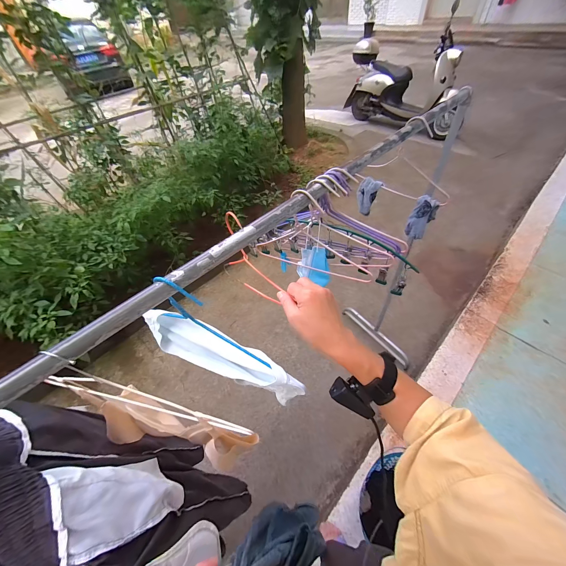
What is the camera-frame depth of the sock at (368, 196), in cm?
76.3
